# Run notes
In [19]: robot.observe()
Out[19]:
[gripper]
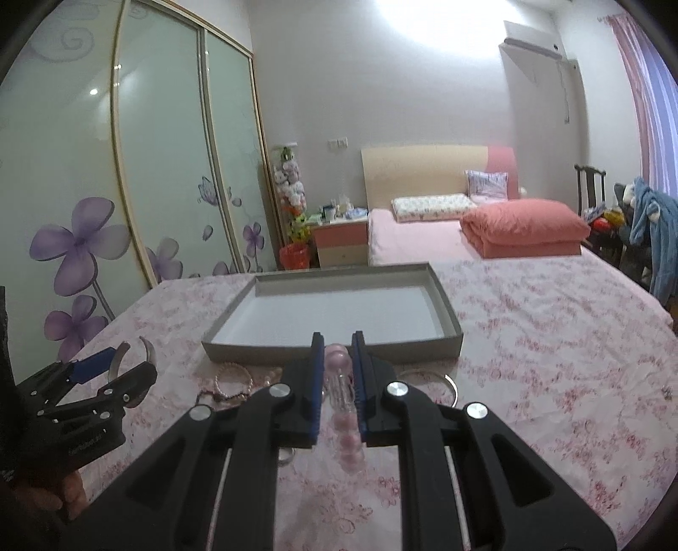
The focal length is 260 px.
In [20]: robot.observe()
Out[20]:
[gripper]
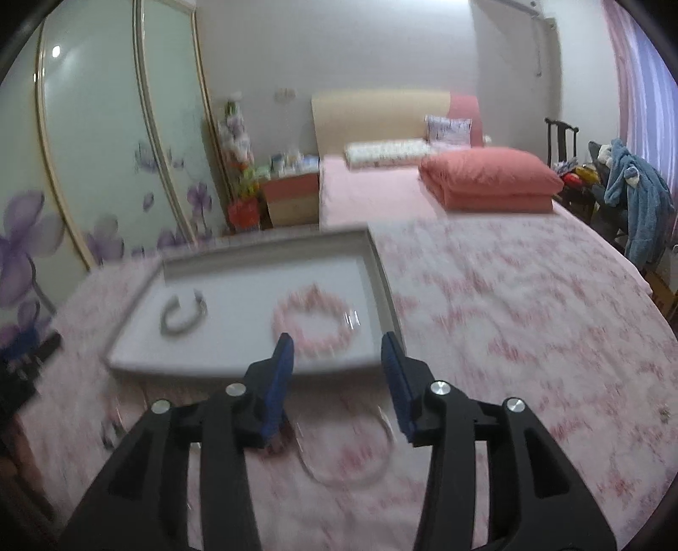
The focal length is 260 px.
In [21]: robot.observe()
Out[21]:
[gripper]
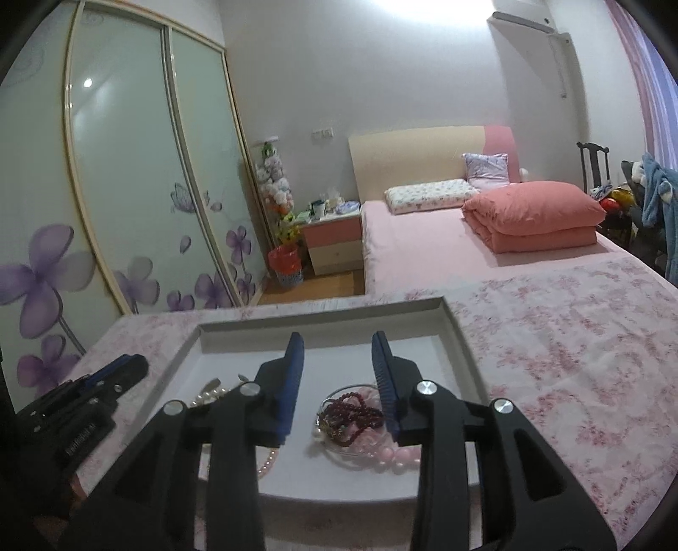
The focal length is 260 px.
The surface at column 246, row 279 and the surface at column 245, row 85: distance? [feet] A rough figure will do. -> ~6 ft
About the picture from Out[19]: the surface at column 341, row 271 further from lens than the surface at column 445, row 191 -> no
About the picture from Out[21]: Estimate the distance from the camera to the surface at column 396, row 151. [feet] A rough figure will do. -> ~6 ft
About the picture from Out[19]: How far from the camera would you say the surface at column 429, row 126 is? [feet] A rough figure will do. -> ~6 ft
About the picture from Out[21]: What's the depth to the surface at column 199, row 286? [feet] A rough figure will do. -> ~4 ft
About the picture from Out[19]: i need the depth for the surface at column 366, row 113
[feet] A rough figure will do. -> ~6 ft
